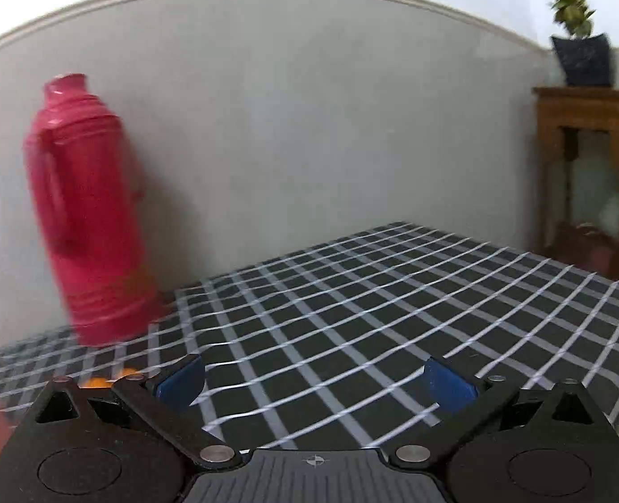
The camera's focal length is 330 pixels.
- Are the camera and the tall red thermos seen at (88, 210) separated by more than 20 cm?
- yep
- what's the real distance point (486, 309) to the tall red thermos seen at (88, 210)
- approximately 46.7 cm
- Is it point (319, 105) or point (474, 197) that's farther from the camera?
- point (474, 197)
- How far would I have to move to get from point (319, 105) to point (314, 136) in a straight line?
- approximately 6.3 cm
